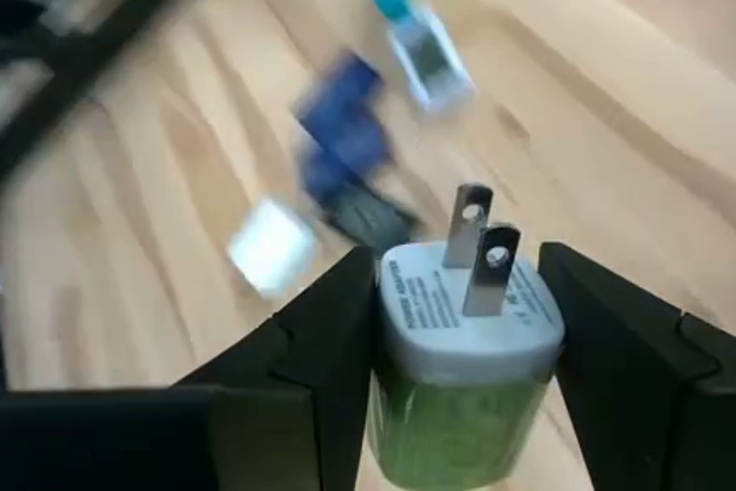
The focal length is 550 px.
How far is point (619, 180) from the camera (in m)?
0.282
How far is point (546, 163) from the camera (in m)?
0.305
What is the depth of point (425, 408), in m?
0.089
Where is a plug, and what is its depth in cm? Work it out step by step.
Pixel: (468, 306)
Edges: (383, 333), (559, 344)
Span in pixels = sqrt((559 - 383)^2 + (344 - 333)^2) = 176 px
Actual span ≈ 2.9 cm
Depth = focal length * actual span / span in pixels = 550 * 2.9 / 176 = 9.1 cm
